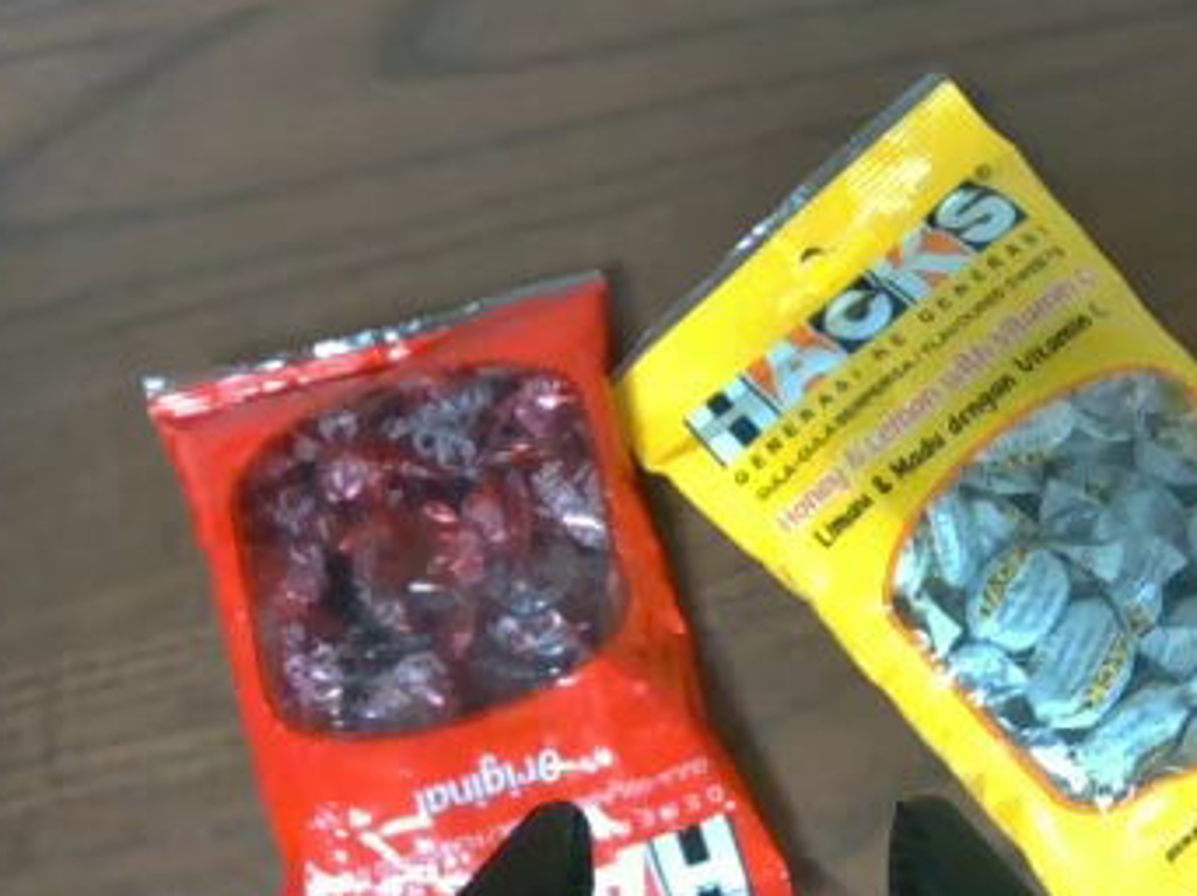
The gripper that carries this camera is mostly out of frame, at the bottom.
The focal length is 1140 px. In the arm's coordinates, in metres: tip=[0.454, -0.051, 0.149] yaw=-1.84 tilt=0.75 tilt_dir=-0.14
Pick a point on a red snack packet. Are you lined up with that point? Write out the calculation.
Red snack packet: at (442, 589)
Where the gripper would land if it went straight down: (813, 861)
Error right in the picture ≈ -0.077 m
Error up in the picture ≈ 0.056 m
Picture right, in the arm's axes = (cos(yaw), sin(yaw)) = (cos(-1.84), sin(-1.84)) = (-0.266, -0.964)
Picture up, in the arm's axes = (-sin(yaw), cos(yaw)) = (0.964, -0.266)
Move = error right × picture right + error up × picture up = -0.077 × (-0.266, -0.964) + 0.056 × (0.964, -0.266) = (0.074, 0.059) m
Goal = tip + move = (0.454, -0.051) + (0.074, 0.059) = (0.528, 0.008) m
Distance to move = √(0.074² + 0.059²) = 0.095 m
Lined up (within 0.02 m)? 0.095 ≥ 0.02, so no
